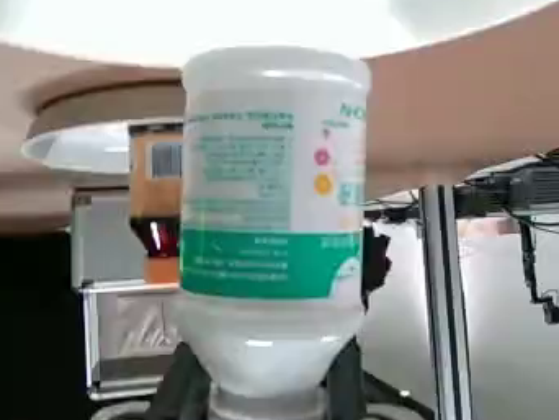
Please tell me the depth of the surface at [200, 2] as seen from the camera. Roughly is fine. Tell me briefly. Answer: Roughly 0.19 metres from the viewpoint.
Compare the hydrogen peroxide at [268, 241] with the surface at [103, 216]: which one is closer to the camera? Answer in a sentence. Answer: The closer one is the hydrogen peroxide at [268, 241].
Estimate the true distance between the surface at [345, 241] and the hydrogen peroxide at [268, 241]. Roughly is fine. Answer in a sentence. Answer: I'd say 0.02 metres.
